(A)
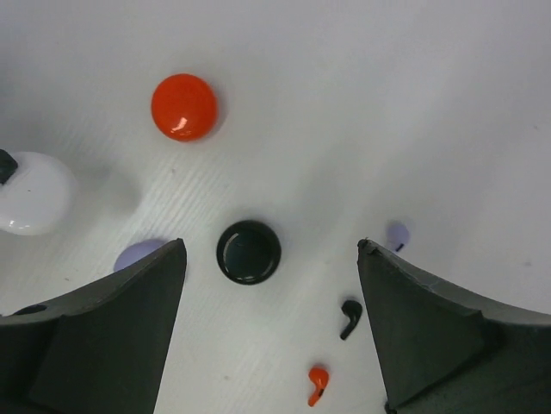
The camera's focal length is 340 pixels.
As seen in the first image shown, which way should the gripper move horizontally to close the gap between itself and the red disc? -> left
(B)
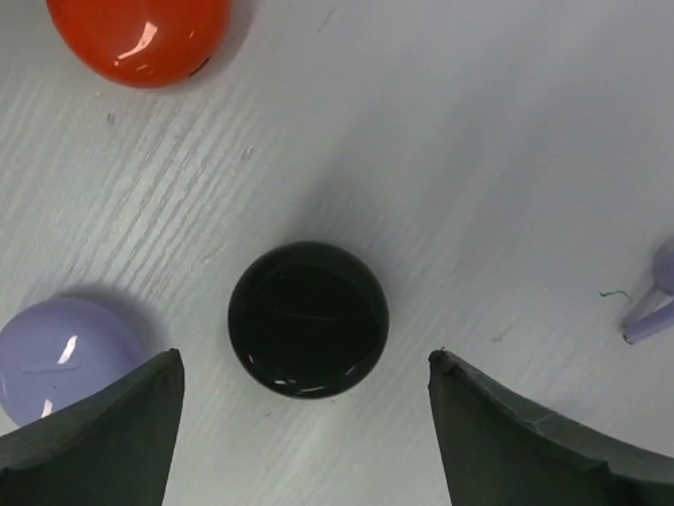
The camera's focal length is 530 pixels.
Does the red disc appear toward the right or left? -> left
